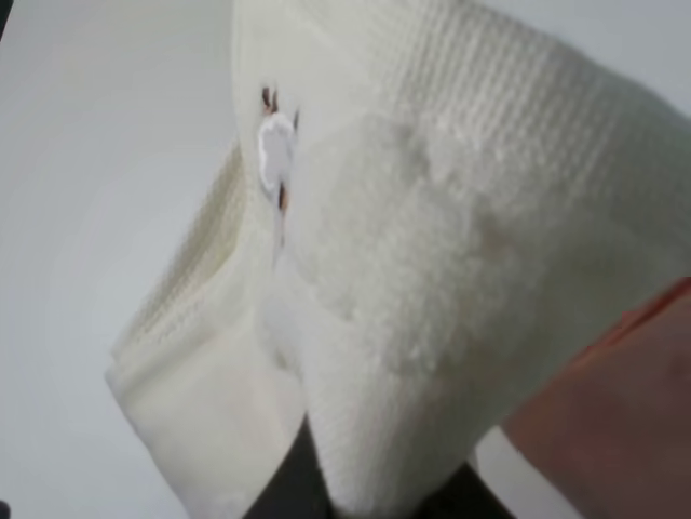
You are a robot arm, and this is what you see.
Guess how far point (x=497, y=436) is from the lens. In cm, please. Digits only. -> 25.7
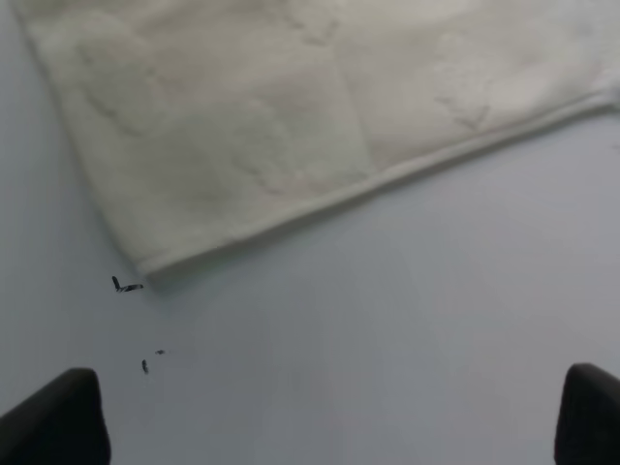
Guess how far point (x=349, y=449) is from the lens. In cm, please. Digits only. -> 25.1
